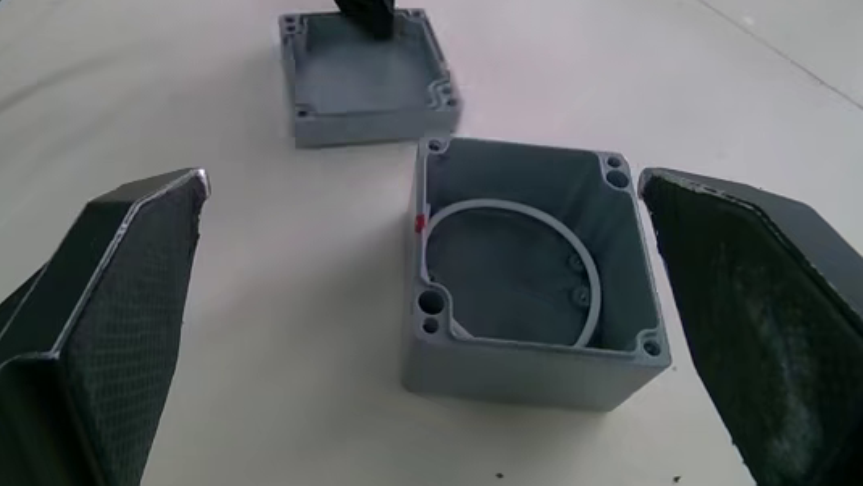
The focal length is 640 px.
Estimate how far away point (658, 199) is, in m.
0.098
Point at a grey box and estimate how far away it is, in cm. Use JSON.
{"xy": [499, 301], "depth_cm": 20.7}
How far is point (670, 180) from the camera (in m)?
0.095
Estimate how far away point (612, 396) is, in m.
0.185
